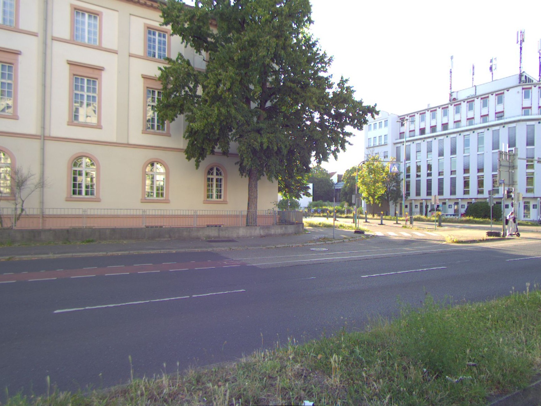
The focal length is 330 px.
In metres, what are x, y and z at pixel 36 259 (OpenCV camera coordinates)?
(-7.05, 1.64, 10.43)

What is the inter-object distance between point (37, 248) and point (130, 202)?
7110 millimetres

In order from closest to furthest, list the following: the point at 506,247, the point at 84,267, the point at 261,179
1. the point at 84,267
2. the point at 506,247
3. the point at 261,179

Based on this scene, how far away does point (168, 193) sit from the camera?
20.0 metres

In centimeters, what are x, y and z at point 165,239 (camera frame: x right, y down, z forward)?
(-463, 156, 1498)

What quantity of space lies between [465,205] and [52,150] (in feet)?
189

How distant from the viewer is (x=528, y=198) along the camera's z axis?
51.7 m

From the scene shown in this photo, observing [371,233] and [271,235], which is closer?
[271,235]

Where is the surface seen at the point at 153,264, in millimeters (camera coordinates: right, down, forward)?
(-3201, 1603, 9285)

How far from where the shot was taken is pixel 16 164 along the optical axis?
55.4 ft

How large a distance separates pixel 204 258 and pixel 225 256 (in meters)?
0.73

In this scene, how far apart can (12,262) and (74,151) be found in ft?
31.4

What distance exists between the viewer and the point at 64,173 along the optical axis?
17.7 meters

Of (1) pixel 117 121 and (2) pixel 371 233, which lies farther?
(2) pixel 371 233

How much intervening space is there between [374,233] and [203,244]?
45.7ft

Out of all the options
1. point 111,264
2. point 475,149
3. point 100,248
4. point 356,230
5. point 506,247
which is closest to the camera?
point 111,264

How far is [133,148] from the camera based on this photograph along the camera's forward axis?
62.8ft

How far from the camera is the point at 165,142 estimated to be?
20.0m

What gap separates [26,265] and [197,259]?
4465mm

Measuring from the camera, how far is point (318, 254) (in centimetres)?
1106

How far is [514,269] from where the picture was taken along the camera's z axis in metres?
8.05

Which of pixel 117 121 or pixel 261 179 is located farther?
pixel 261 179

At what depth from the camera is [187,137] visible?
18169 mm
